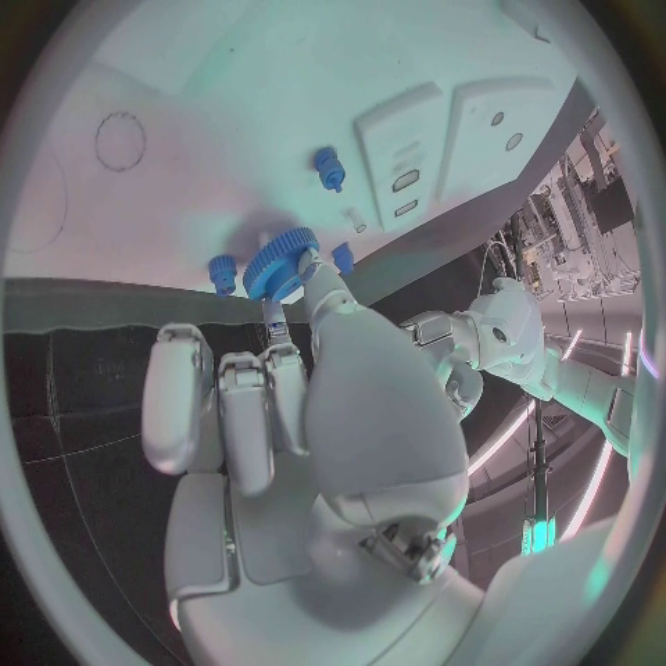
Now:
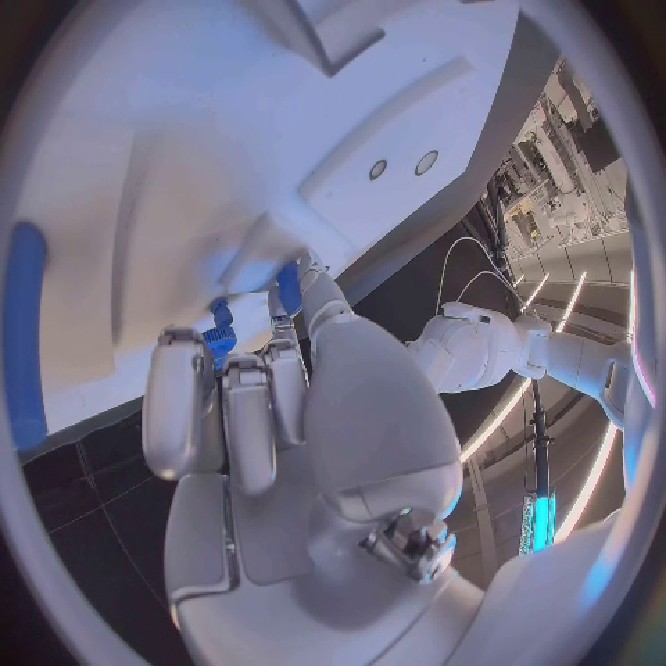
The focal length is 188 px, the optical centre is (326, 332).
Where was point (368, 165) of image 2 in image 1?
[495, 109]
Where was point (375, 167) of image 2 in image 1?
[497, 115]
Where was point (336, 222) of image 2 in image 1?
[456, 146]
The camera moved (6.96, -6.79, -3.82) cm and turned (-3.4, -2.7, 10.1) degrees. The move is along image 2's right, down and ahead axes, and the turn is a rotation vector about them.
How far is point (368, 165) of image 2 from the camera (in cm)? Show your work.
Match in image 1: (495, 109)
Lens distortion: too large to triangulate
Depth by eye ≈ 8.4 cm
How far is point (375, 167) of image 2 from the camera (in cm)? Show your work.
Match in image 1: (497, 115)
Lens distortion: too large to triangulate
Depth by eye ≈ 8.7 cm
